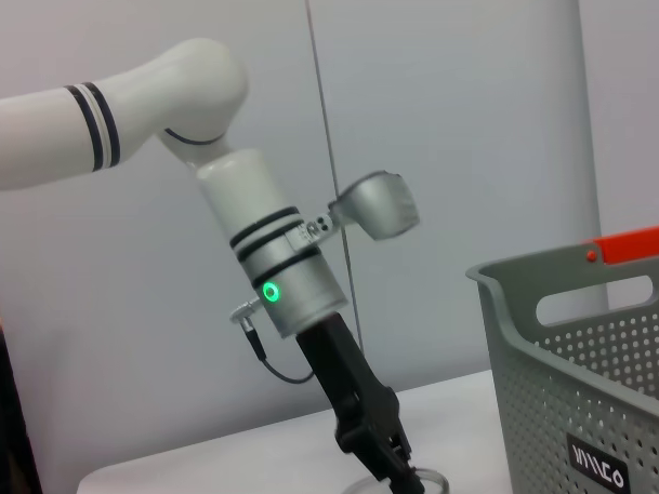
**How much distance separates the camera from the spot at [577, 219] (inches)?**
34.7

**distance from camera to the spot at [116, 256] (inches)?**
30.0

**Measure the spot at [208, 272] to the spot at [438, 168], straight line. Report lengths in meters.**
0.317

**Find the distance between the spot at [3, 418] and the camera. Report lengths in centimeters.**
72.5

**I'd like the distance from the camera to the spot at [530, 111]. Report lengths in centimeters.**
84.9

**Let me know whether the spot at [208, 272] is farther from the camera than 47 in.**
no

